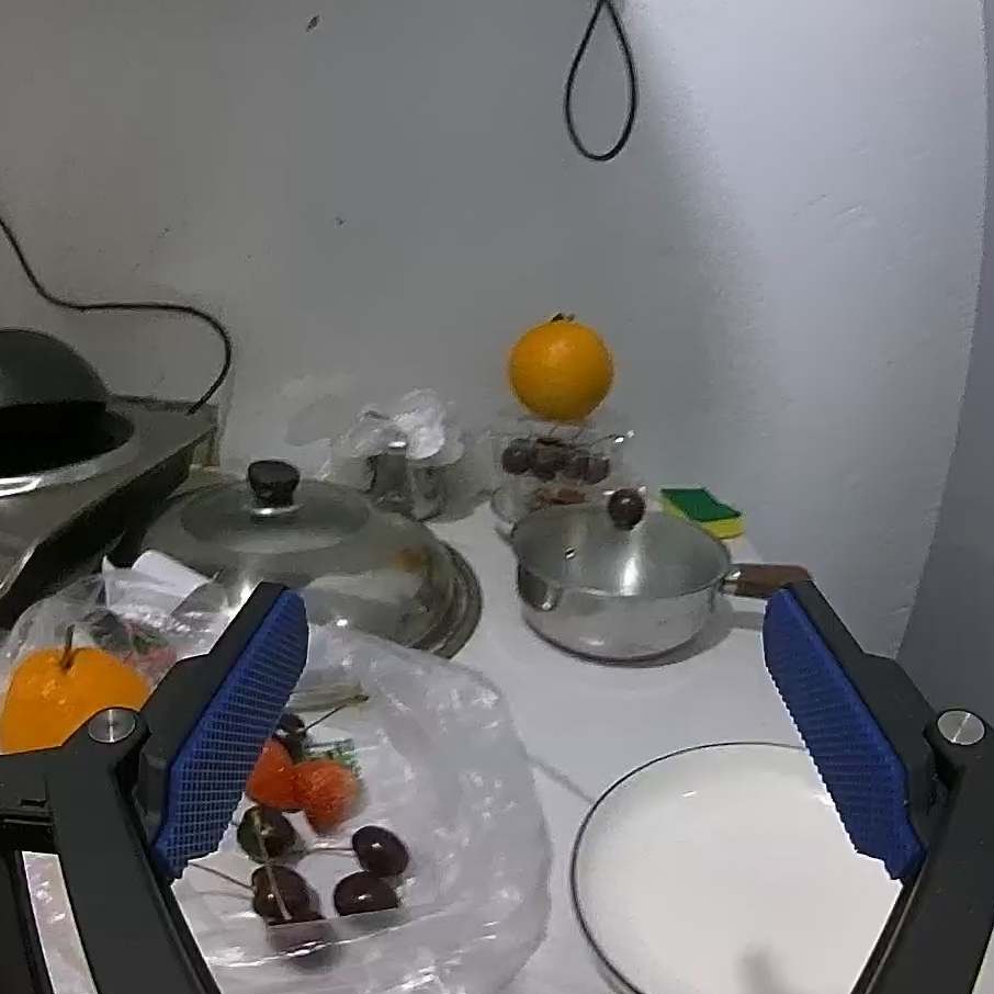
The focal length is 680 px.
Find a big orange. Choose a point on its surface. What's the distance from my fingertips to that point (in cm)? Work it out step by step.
Where the fingertips would meet: at (539, 587), depth ≈ 12.9 cm
Big orange: at (558, 364), depth ≈ 58.3 cm
Ahead = object depth − fingertip depth = 58.3 − 12.9 = 45.4 cm
Right of the fingertips ≈ 2.0 cm
Down from the fingertips ≈ -6.8 cm
Distance = √(ahead² + right² + down²) = √(45.4² + 2.0² + (-6.8)²) = 45.9 cm
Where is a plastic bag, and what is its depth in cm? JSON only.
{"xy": [431, 741], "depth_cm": 29.8}
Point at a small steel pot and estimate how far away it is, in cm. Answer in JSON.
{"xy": [596, 612], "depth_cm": 43.2}
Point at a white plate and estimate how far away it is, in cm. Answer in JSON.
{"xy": [723, 894], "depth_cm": 23.8}
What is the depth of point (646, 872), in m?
0.253
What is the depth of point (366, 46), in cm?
66.8
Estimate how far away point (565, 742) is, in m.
0.364
